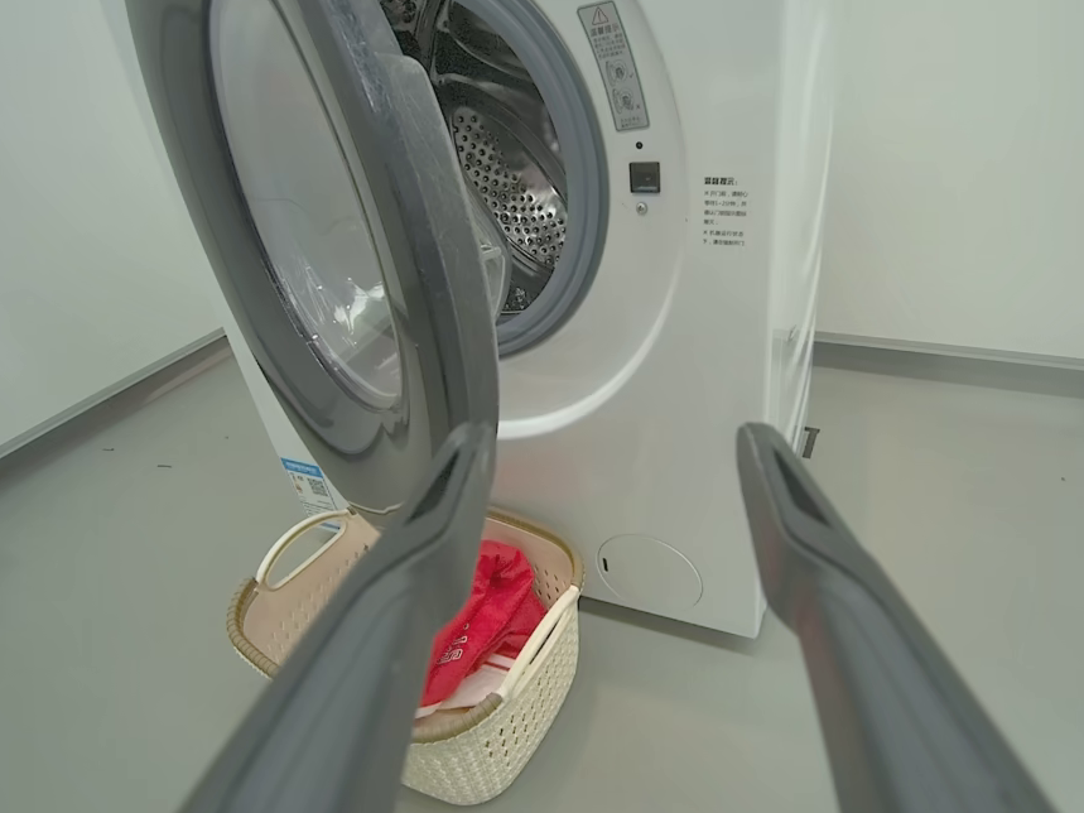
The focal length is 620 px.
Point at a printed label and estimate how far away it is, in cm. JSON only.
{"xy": [723, 212], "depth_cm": 36.7}
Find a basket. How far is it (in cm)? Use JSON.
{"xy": [476, 742], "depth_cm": 41.2}
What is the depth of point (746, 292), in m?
0.387
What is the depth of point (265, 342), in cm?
53.8
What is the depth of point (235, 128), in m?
0.481
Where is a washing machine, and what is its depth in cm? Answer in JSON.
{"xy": [617, 48], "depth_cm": 34.8}
